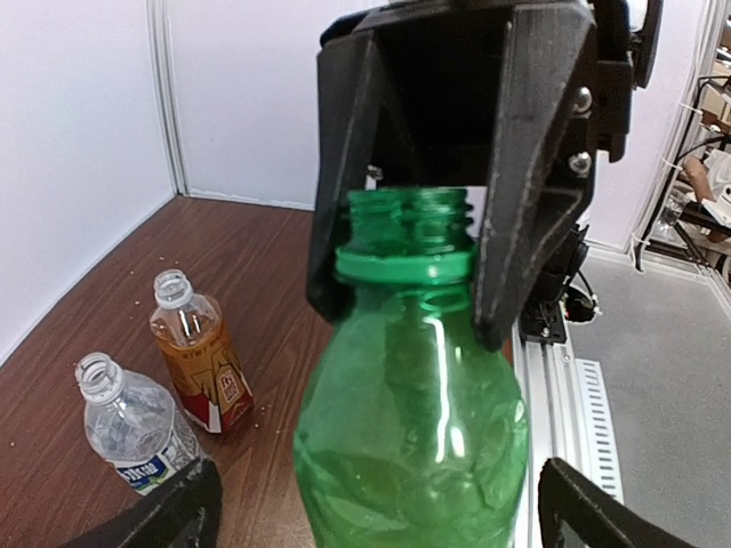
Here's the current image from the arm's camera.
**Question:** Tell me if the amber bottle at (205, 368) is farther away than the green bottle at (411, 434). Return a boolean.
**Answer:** true

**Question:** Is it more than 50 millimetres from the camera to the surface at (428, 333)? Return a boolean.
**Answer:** true

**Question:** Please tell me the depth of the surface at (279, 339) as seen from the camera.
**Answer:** 475 millimetres

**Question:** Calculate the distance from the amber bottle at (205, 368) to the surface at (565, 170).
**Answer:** 303 millimetres

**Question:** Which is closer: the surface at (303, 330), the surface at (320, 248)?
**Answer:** the surface at (320, 248)

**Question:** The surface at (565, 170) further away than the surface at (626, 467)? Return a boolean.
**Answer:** false

